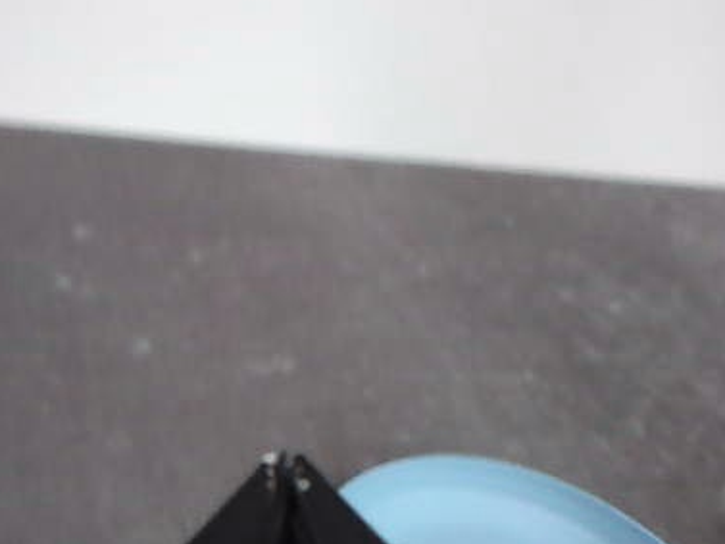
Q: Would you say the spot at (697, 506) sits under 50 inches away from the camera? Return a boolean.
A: True
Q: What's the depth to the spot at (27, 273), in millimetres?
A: 533
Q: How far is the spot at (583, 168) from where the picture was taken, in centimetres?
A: 98.2
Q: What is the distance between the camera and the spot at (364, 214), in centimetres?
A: 75.1
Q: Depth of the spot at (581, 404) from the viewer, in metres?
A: 0.572
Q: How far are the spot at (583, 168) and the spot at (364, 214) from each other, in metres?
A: 0.336
